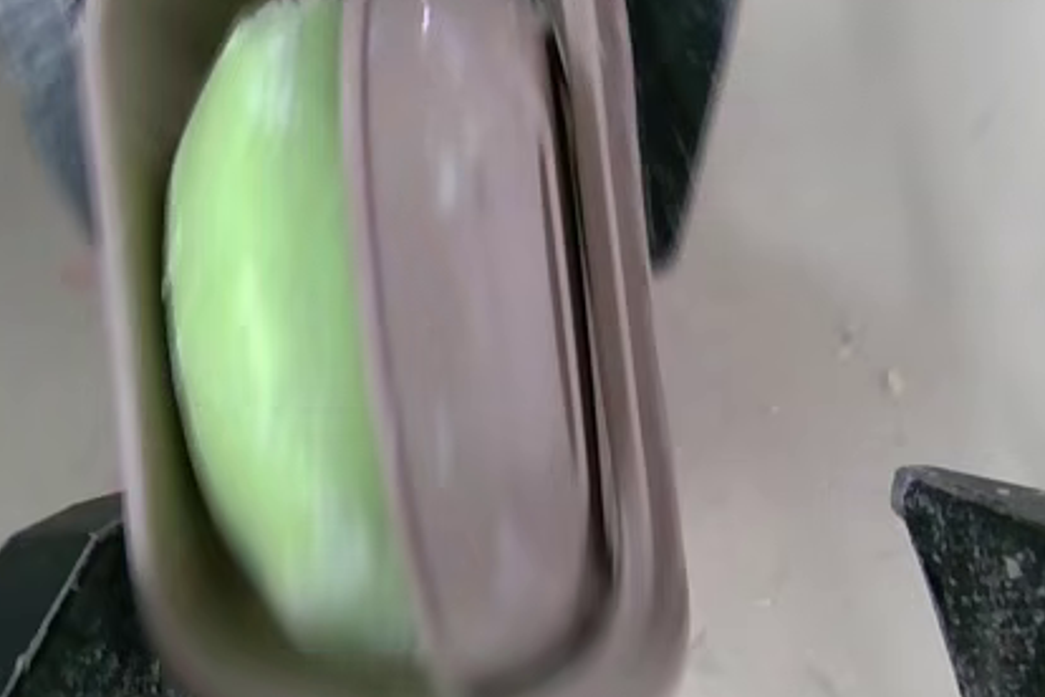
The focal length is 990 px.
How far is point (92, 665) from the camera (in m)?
0.073
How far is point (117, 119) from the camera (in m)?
0.072
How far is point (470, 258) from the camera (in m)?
0.065
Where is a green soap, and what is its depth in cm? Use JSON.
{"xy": [266, 332], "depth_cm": 6.4}
